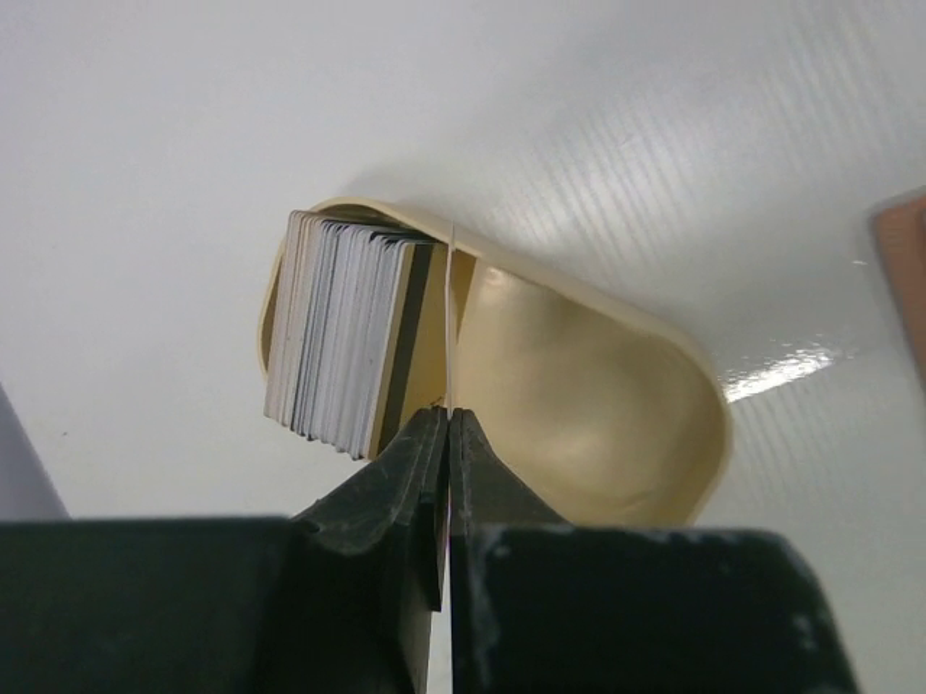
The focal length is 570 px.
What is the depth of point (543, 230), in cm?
23.8
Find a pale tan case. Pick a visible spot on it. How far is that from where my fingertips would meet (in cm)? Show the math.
Where the fingertips would meet: pixel (448, 414), depth: about 15.0 cm
Pale tan case: pixel (596, 401), depth: about 23.9 cm
Ahead = object depth - fingertip depth = 23.9 - 15.0 = 8.9 cm
Right of the fingertips: about 6.0 cm
Down from the fingertips: about 0.4 cm
Total distance = sqrt(ahead^2 + right^2 + down^2) = sqrt(8.9^2 + 6.0^2 + 0.4^2) = 10.7 cm
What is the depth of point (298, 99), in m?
0.27
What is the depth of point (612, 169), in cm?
22.4
